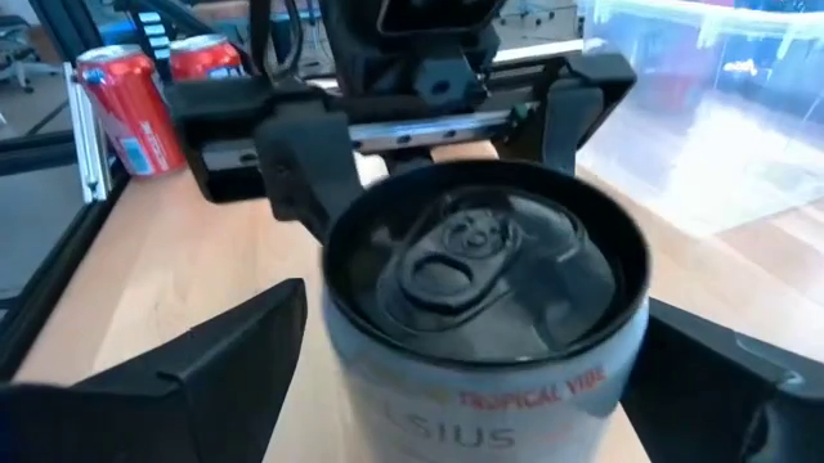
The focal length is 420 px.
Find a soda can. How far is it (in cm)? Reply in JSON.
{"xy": [487, 269], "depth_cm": 8.3}
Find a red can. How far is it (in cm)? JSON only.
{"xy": [116, 70], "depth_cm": 38.3}
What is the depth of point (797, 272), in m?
0.269
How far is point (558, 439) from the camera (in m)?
0.075
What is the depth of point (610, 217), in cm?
8.9
